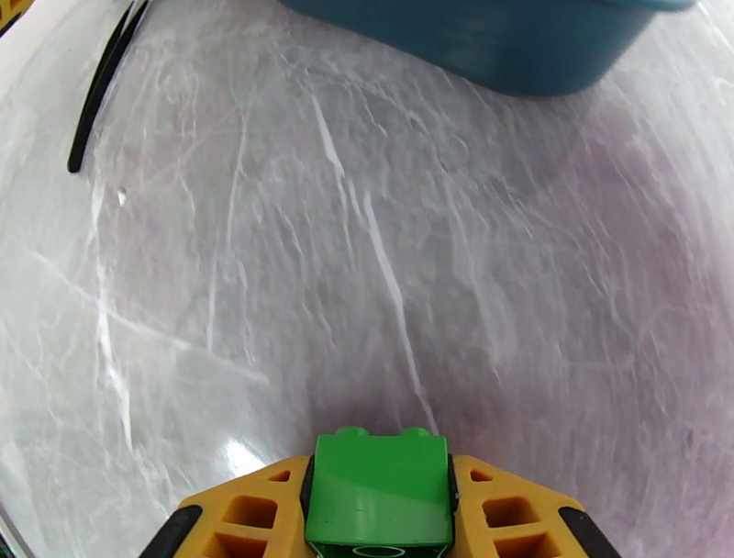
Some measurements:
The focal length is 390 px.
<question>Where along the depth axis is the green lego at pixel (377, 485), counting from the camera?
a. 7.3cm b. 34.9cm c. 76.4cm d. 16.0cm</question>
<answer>a</answer>
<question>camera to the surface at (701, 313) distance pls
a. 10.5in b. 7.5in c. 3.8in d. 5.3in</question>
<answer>c</answer>
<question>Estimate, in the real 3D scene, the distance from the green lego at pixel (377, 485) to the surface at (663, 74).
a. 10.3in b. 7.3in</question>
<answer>b</answer>
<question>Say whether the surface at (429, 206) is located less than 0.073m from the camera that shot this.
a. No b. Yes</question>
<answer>a</answer>
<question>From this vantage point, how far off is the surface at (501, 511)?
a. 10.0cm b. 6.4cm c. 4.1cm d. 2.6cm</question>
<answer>b</answer>
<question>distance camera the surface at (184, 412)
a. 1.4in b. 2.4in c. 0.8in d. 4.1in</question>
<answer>d</answer>
